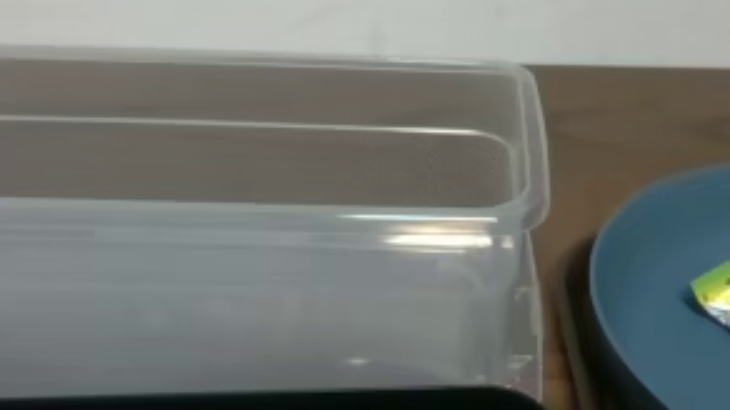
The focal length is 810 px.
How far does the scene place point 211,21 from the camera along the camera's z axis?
0.585 metres

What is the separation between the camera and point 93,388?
13.17 inches

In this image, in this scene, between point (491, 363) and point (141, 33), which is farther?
point (141, 33)

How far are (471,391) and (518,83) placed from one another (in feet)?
0.432

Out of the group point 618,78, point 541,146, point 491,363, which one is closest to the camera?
point 541,146

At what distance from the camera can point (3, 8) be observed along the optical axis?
59.4 cm

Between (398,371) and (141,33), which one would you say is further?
(141,33)

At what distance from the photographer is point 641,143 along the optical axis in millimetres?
480

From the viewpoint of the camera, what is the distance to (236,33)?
58.9cm

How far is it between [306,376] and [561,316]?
0.112m

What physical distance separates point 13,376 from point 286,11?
12.47 inches

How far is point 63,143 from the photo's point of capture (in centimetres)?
40.8

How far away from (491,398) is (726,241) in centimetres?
15.8

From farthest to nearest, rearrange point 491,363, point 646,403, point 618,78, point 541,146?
1. point 618,78
2. point 491,363
3. point 541,146
4. point 646,403

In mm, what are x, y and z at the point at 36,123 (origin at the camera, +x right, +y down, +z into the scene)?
(-149, -38, 403)

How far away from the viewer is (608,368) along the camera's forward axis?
29.1 centimetres

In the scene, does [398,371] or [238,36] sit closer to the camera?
[398,371]

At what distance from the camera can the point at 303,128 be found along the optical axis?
37.9cm

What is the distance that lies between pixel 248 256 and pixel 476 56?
1.060ft

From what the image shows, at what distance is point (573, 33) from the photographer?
1.857 ft

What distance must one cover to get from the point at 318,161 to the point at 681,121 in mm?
254

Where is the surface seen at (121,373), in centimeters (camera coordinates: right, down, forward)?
(-9.3, 6.6, 33.8)

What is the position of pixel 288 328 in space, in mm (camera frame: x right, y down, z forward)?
(-29, 49, 336)
